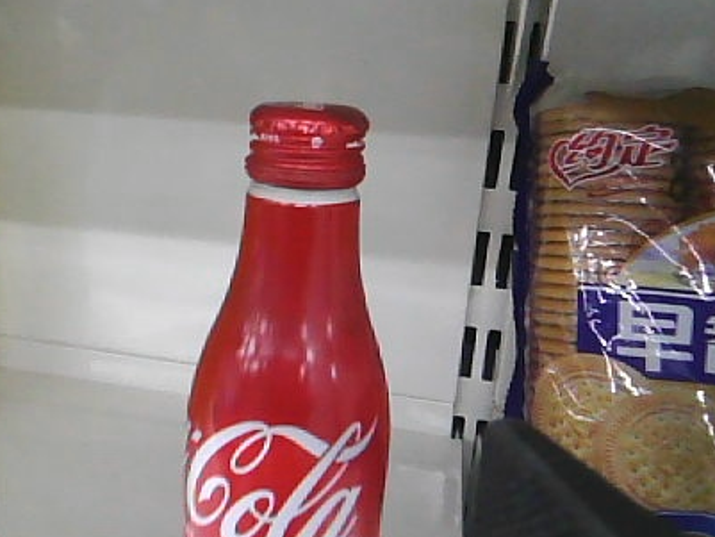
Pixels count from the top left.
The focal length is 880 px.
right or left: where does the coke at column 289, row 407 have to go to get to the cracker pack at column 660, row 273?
right
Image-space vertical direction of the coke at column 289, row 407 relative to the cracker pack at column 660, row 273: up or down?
down
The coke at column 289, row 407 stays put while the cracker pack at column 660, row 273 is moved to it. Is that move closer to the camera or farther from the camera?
closer
